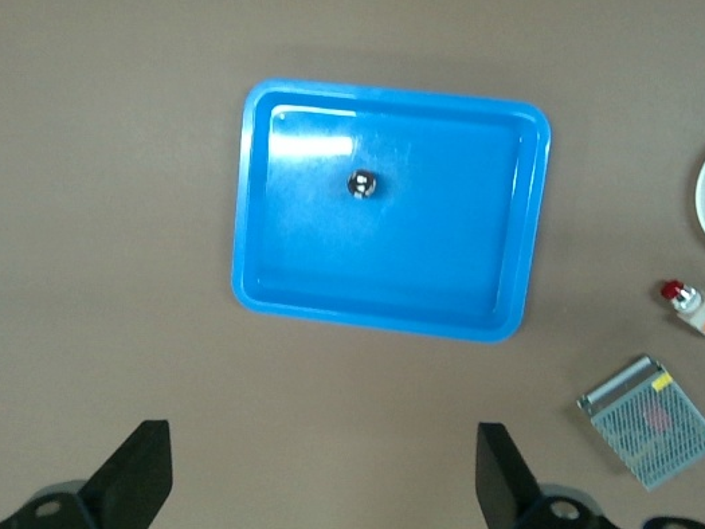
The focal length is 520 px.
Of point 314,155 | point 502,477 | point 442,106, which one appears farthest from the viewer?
point 314,155

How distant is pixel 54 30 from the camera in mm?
604

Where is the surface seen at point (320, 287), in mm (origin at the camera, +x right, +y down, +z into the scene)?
(-38, 28, 624)

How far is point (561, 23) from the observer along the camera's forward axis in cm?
55.3

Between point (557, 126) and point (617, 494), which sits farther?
point (617, 494)

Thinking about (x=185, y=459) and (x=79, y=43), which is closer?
(x=79, y=43)

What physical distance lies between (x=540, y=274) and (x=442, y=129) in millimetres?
201

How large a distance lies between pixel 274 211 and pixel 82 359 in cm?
31.9

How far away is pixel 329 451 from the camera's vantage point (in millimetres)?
658

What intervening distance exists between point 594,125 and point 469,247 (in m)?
0.19

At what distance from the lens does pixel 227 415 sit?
0.66m

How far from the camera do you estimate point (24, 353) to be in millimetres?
675

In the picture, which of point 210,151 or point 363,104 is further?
point 210,151

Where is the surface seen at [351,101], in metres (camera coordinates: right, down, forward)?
(-0.001, -0.180, 0.568)

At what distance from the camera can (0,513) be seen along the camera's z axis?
717 mm

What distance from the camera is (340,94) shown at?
56.0cm

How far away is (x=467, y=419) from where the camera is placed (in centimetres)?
63.5

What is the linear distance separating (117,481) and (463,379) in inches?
21.59

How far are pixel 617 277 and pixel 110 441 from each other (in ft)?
2.18

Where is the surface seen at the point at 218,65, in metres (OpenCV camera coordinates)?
(-0.154, -0.230, 0.594)

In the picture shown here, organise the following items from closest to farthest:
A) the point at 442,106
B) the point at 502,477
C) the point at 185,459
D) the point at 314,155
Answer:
the point at 502,477, the point at 442,106, the point at 314,155, the point at 185,459

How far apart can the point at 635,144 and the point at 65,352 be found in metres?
0.73

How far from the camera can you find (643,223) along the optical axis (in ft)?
1.90
